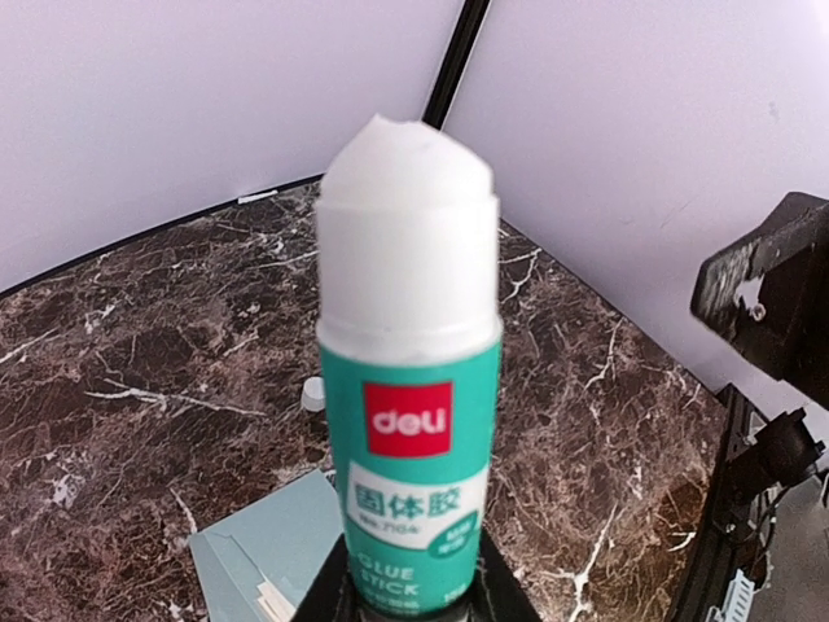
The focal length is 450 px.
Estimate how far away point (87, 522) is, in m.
0.254
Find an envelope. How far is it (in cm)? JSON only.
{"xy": [277, 541], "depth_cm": 29.8}
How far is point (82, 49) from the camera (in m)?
0.295
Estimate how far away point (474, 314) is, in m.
0.047
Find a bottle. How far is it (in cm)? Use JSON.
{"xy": [409, 327], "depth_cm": 4.5}
